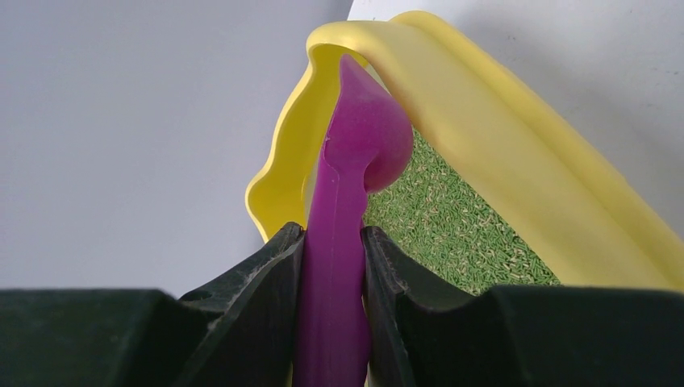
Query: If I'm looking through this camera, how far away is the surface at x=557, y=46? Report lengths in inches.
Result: 10.3
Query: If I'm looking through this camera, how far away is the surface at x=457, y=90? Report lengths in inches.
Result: 7.9
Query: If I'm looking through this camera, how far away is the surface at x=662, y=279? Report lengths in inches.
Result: 5.6
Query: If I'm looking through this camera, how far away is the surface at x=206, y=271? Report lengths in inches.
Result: 29.2
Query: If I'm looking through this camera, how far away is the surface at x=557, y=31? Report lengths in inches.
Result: 10.3
